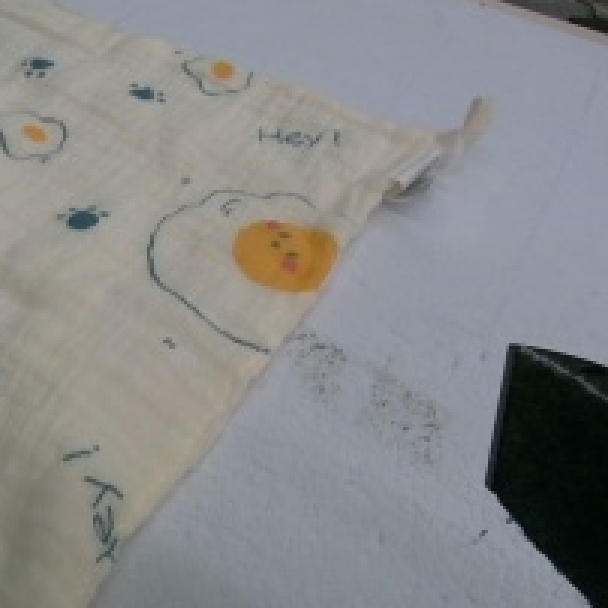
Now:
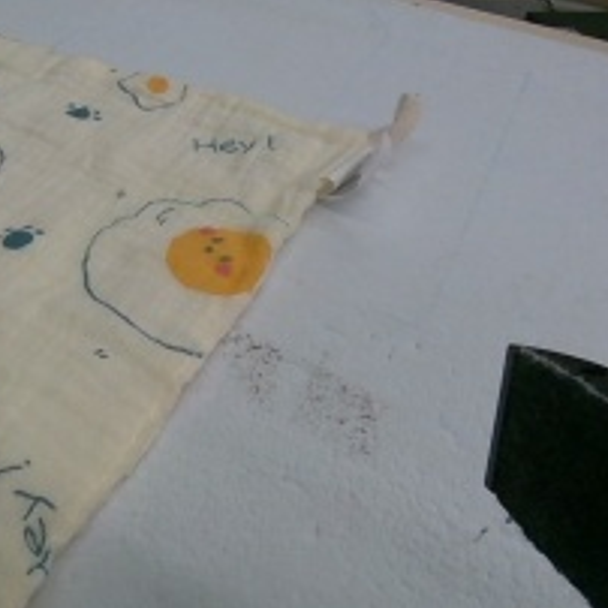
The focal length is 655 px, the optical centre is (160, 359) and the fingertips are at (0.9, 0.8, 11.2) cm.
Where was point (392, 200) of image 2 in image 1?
[460, 205]
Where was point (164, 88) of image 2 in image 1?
[228, 74]
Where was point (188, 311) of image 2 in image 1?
[254, 305]
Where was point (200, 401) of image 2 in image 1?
[265, 398]
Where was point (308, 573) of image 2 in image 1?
[372, 579]
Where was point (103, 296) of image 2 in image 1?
[170, 284]
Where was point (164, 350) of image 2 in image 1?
[231, 344]
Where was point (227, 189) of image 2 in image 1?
[292, 183]
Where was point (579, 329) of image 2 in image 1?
out of view
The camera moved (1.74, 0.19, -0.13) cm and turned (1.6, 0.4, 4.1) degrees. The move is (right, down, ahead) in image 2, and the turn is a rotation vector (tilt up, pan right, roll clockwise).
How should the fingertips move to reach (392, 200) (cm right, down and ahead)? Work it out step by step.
Match in image 1: (460, 205)
Lens distortion: small
Corrected for the turn = (460, 205) rotated by (-1.6, -0.4, -4.1) degrees = (442, 204)
Parallax in x = 442 - 392 = 50 px
Pixels from centre = 442 - 160 = 282 px
Depth = (focal length * move right - pixels from centre * move ahead) / parallax = (655 * 1.74 - 282 * (-0.13)) / 50 = (1139.7 - (-36.66)) / 50 = 1176.36 / 50 = 23.5 cm
Right of the camera = (x - centre x) * depth / focal length = (392 - 160) * 23.5 / 655 = 8.3 cm
Down from the camera = (y - centre y) * depth / focal length = (200 - 359) * 23.5 / 655 = -5.7 cm
Offset = (right, down, depth) - fingertips = (8.3, -5.7, 23.5) - (0.9, 0.8, 11.2) = (7.4, -6.5, 12.3) cm
Between the fingers? no
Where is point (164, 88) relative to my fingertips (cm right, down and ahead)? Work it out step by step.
Match in image 1: (228, 74)
Lens distortion: small
Corrected for the turn = (228, 74) rotated by (-1.6, -0.4, -4.1) degrees = (203, 92)
Parallax in x = 203 - 164 = 39 px
Pixels from centre = 203 - 160 = 43 px
Depth = (focal length * move right - pixels from centre * move ahead) / parallax = (655 * 1.74 - 43 * (-0.13)) / 39 = (1139.7 - (-5.59)) / 39 = 1145.29 / 39 = 29.4 cm
Right of the camera = (x - centre x) * depth / focal length = (164 - 160) * 29.4 / 655 = 0.2 cm
Down from the camera = (y - centre y) * depth / focal length = (88 - 359) * 29.4 / 655 = -12.2 cm
Offset = (right, down, depth) - fingertips = (0.2, -12.2, 29.4) - (0.9, 0.8, 11.2) = (-0.7, -13.0, 18.2) cm
Between the fingers? no
